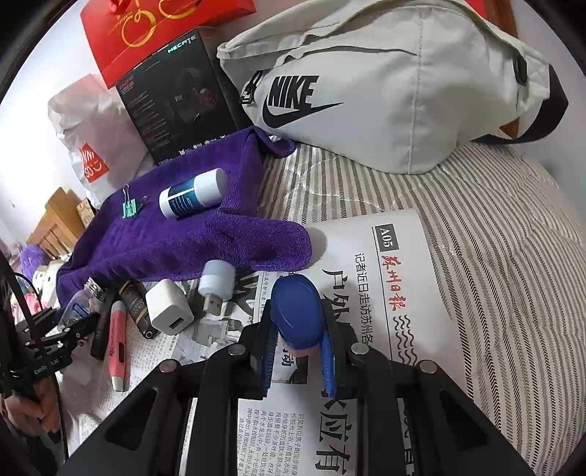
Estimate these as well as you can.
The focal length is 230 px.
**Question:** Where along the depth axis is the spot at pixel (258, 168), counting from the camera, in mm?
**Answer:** Approximately 228 millimetres.

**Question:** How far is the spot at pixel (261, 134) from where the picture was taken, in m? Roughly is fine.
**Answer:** Approximately 0.25 metres.

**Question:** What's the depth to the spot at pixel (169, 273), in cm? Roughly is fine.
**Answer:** Approximately 16 centimetres.

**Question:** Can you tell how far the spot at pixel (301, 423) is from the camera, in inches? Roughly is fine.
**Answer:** Approximately 3 inches.

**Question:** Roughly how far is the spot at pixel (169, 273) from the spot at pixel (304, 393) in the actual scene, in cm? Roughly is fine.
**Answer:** Approximately 14 centimetres.

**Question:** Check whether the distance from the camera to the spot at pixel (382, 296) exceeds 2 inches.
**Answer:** Yes.

